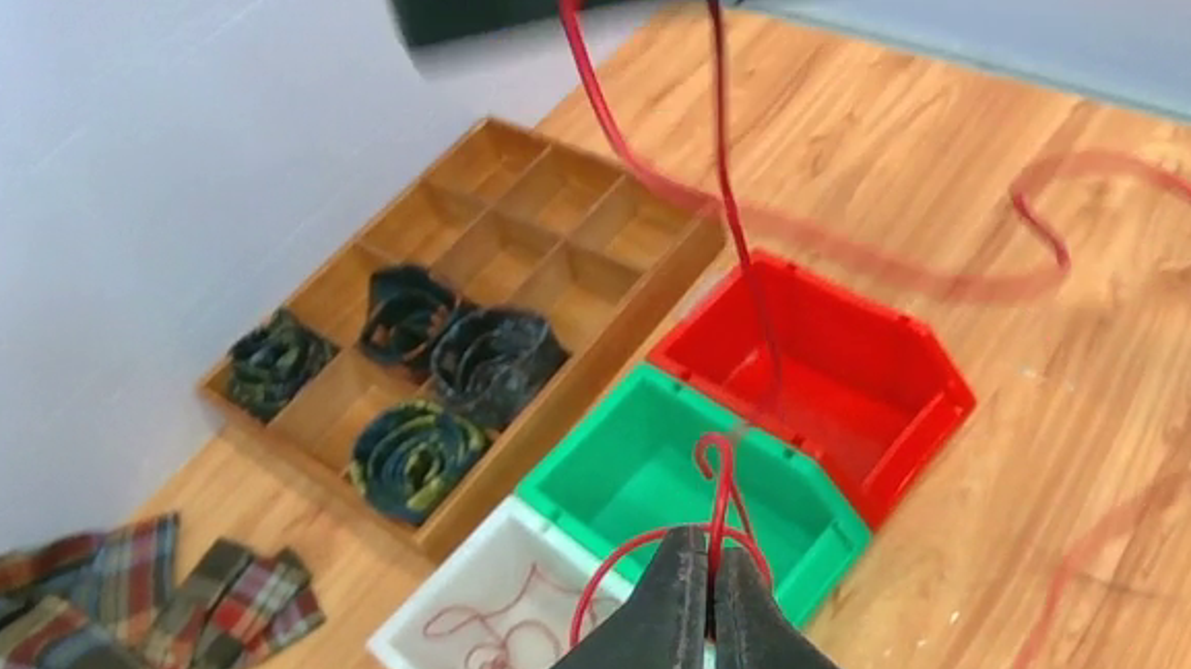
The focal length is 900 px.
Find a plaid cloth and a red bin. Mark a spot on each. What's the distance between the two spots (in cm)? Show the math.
Plaid cloth: at (77, 636), depth ≈ 60.6 cm
Red bin: at (872, 403), depth ≈ 63.0 cm
Gap in the image plane ≈ 57.2 cm
Depth gap = 63.0 - 60.6 = 2.4 cm
Straight-line distance = √(gap in the image plane² + depth gap²) = √(57.2² + 2.4²) = 57.3 cm
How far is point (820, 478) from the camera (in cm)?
52.3
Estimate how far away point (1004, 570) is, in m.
0.55
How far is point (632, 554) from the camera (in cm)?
58.4
